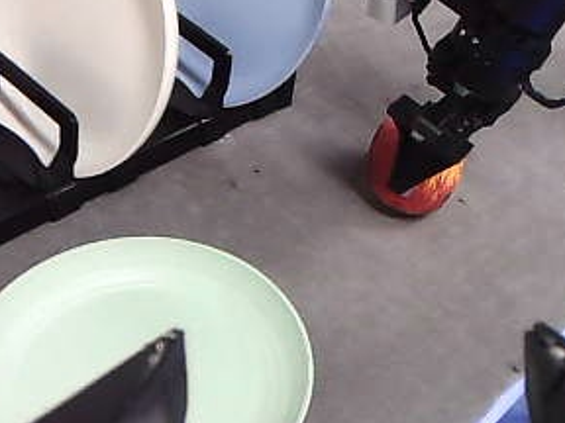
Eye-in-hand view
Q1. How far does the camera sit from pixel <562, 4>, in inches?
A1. 21.2 inches

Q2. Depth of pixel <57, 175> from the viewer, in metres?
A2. 0.631 metres

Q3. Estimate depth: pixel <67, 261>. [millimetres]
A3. 589 millimetres

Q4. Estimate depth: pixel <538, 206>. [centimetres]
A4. 71.4 centimetres

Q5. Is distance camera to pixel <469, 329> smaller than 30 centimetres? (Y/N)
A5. N

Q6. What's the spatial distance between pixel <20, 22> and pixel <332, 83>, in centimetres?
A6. 26.9 centimetres

